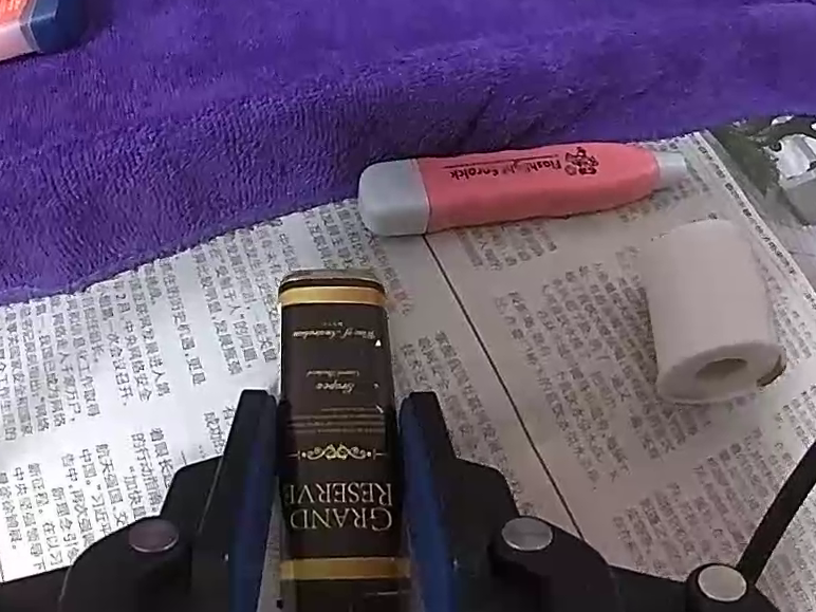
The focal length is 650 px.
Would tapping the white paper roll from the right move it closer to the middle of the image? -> yes
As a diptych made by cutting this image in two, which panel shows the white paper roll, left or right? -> right
